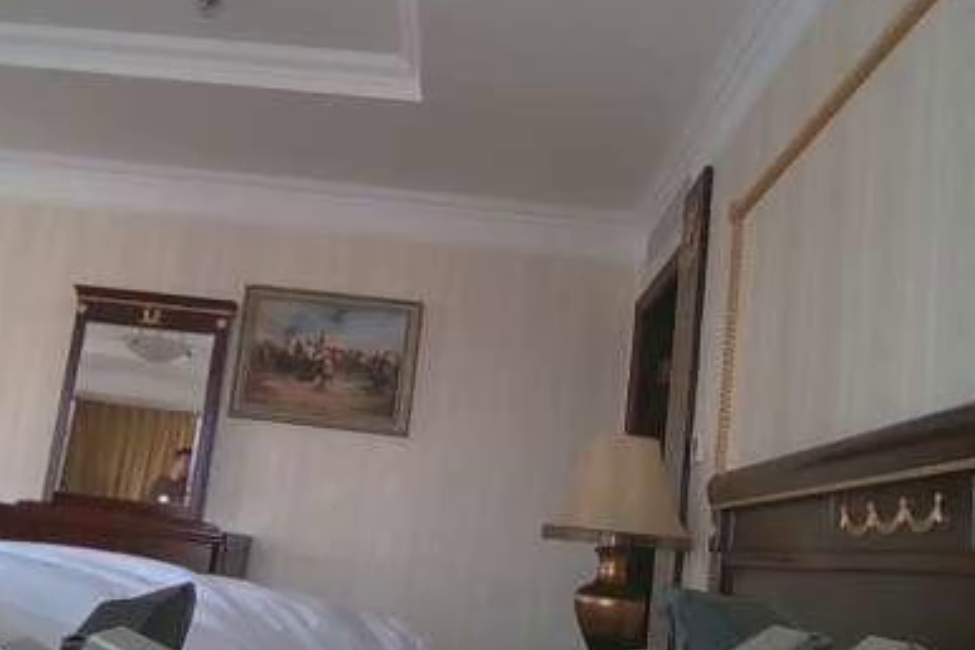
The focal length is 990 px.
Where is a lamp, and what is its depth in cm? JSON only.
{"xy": [621, 507], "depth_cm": 278.5}
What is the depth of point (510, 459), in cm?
420.4
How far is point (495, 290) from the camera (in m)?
4.34
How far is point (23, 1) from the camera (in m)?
3.40
